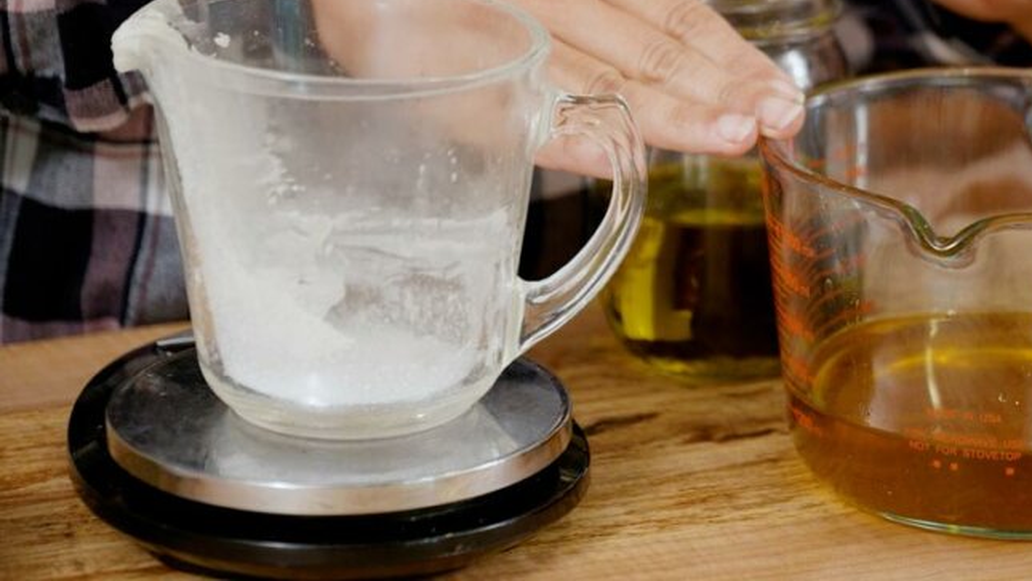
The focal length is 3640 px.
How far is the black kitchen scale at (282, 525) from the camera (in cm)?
101.6
